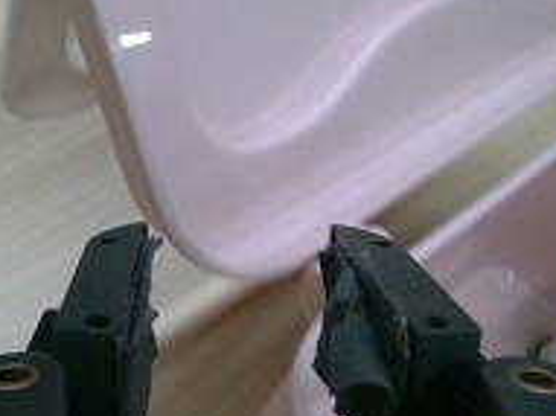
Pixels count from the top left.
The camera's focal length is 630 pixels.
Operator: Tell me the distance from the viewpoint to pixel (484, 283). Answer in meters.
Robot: 0.298 meters
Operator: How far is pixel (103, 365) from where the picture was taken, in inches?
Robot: 2.9 inches
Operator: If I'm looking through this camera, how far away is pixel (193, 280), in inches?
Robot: 10.7 inches
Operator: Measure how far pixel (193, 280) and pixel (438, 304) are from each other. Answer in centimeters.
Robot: 19.7 centimeters
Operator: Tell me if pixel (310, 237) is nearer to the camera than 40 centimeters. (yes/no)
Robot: yes
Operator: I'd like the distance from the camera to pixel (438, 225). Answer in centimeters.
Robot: 34.0 centimeters
